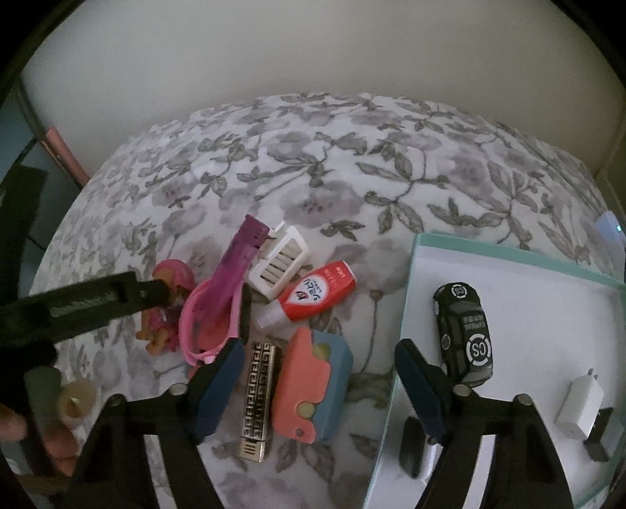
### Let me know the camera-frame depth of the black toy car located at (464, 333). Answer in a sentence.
The black toy car located at (464, 333) appears at a camera distance of 11.9 cm.

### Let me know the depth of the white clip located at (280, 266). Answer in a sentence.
The white clip located at (280, 266) appears at a camera distance of 17.3 cm.

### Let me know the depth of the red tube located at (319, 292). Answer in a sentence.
The red tube located at (319, 292) appears at a camera distance of 15.9 cm.

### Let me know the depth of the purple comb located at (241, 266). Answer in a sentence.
The purple comb located at (241, 266) appears at a camera distance of 14.3 cm.

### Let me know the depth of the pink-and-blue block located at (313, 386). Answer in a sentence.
The pink-and-blue block located at (313, 386) appears at a camera distance of 13.1 cm.

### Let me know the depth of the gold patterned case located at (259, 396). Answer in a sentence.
The gold patterned case located at (259, 396) appears at a camera distance of 13.2 cm.

